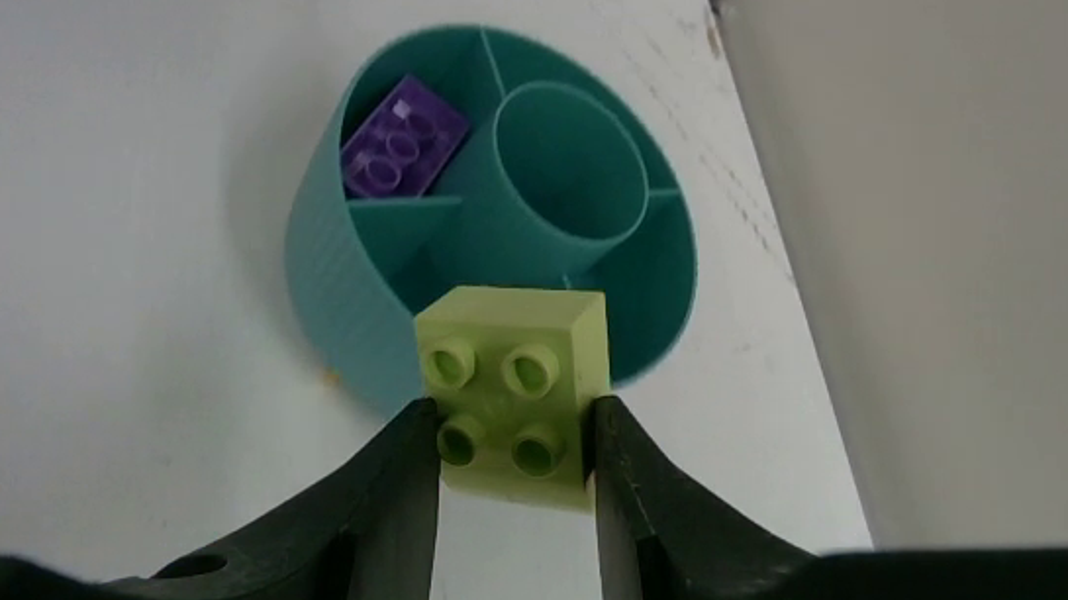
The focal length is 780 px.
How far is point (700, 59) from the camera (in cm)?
54.0
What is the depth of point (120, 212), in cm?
29.2
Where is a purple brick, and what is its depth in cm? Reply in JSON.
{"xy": [410, 136], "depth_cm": 28.9}
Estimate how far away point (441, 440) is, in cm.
14.6
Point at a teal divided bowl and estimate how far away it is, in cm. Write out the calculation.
Pixel: (557, 195)
Edge pixels: (287, 235), (678, 188)
Apparent span = sqrt((678 - 287)^2 + (235 - 188)^2) = 394 px
Real span: about 15.6 cm
Depth = focal length * real span / apparent span = 780 * 15.6 / 394 = 30.9 cm
